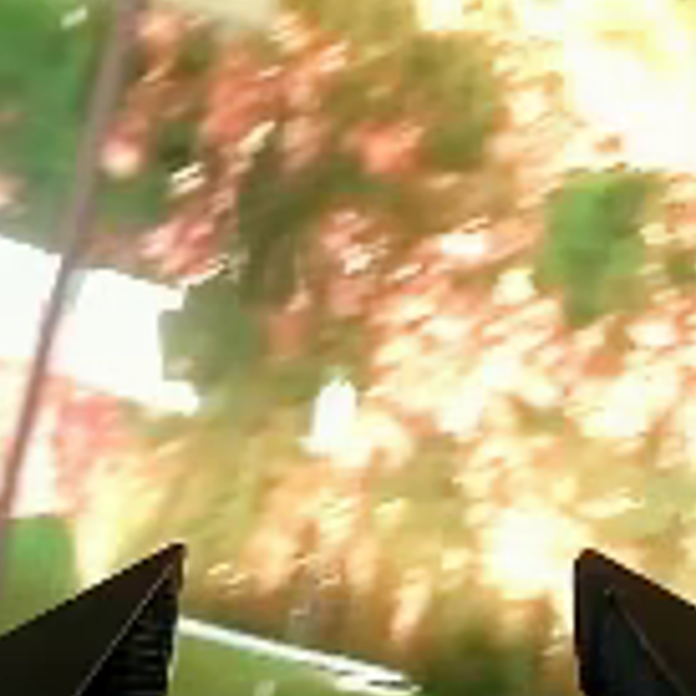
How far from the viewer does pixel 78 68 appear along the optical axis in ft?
1.10

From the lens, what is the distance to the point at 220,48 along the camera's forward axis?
0.34m

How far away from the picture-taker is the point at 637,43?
338mm

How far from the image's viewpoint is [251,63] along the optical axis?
33.5 centimetres

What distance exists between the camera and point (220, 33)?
33.5cm

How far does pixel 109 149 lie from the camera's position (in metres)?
0.34

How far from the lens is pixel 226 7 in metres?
0.34

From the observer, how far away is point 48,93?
1.096 feet
